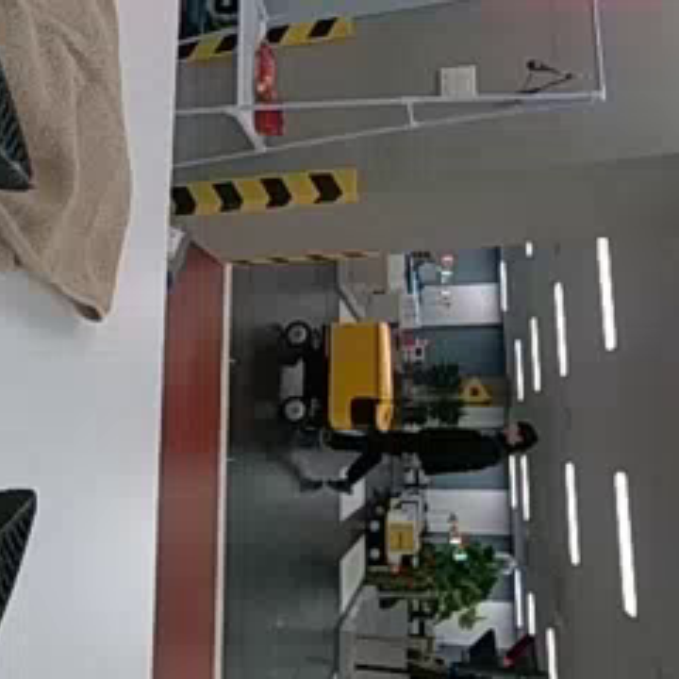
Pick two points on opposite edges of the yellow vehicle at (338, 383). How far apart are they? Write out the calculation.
Physical size ~ 71.7 cm
Opposite edges: (338, 323), (338, 428)
Size in the image = 428 - 323 = 105 px
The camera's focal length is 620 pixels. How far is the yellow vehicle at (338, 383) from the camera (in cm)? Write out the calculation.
Depth = focal length * physical size / size in the image = 620 * 71.7 / 105 = 423.4 cm
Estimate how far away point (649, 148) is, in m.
1.938
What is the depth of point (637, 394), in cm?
524.1
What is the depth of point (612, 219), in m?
2.434
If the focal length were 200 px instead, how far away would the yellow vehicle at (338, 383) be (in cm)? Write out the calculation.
Depth = focal length * physical size / size in the image = 200 * 71.7 / 105 = 136.6 cm
